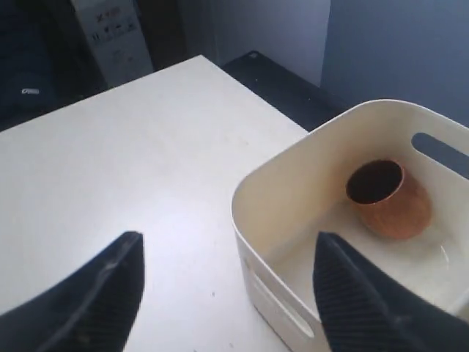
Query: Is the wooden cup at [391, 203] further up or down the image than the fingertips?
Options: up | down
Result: up
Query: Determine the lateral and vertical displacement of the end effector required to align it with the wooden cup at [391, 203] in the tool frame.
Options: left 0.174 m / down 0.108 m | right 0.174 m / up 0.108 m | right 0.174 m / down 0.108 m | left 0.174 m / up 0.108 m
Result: right 0.174 m / down 0.108 m
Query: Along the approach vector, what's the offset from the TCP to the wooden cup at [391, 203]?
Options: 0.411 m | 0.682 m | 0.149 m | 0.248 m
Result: 0.248 m
